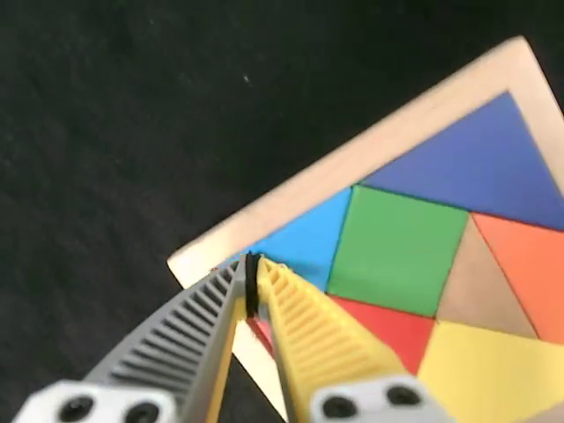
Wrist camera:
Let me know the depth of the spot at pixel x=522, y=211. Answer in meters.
0.126 m

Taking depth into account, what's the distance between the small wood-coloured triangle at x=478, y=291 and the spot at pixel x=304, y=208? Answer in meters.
0.064 m

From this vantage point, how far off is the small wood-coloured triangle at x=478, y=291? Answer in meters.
0.131 m

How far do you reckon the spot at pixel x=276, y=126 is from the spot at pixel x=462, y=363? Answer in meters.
0.101 m

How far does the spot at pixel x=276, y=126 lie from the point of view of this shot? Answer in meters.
0.124 m

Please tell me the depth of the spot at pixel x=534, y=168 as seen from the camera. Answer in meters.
0.123 m

